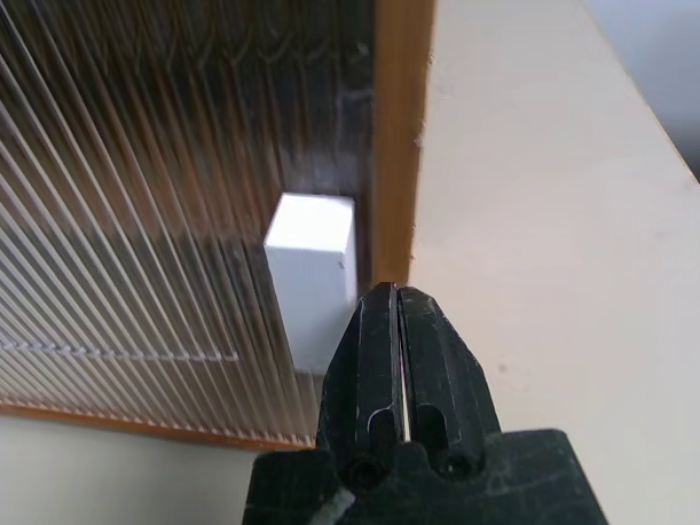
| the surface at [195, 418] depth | 176 millimetres |
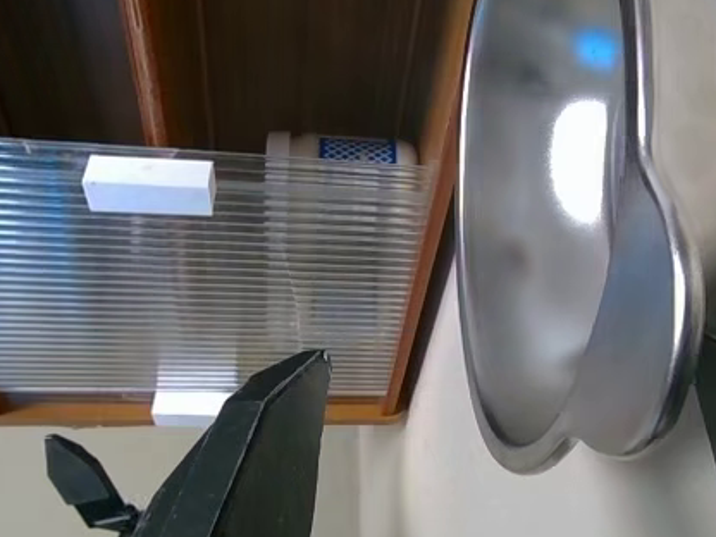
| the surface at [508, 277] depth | 211 millimetres |
